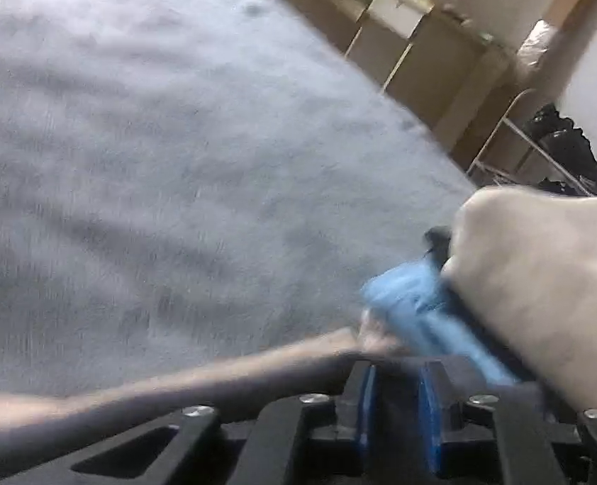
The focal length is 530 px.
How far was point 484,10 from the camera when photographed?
6.047 feet

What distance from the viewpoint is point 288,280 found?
275mm

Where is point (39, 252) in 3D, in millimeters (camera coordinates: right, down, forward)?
(-113, 3, 211)

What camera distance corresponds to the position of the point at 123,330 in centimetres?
19.9

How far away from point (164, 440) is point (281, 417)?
0.068ft

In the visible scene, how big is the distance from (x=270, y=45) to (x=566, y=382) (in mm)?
642

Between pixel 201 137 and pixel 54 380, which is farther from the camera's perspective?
pixel 201 137

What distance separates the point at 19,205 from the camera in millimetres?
227

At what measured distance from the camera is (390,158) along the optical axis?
0.525m

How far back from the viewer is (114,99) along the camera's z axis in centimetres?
35.6

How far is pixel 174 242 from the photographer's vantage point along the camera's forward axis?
26.0 centimetres

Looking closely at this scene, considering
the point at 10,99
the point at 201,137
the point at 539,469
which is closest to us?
the point at 539,469

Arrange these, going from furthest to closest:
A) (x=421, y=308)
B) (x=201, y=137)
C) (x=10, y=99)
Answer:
(x=201, y=137), (x=10, y=99), (x=421, y=308)

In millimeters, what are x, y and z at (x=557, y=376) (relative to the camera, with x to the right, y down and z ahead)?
(89, 47, 165)

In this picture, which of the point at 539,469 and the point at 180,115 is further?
the point at 180,115

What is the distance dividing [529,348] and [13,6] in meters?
0.510

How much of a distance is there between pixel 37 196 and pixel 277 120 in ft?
0.852

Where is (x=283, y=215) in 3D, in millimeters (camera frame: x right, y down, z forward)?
(-10, -17, 330)

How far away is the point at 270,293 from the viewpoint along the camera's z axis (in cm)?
26.1

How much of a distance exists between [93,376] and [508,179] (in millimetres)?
1542

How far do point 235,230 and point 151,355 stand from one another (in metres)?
0.111

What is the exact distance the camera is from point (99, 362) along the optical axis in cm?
18.1
